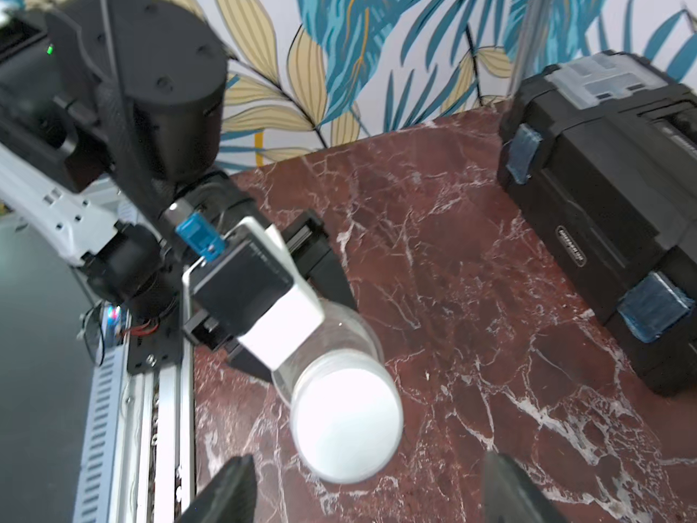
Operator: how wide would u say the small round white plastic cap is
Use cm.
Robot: 3.7
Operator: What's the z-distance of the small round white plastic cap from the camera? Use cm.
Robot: 12.1
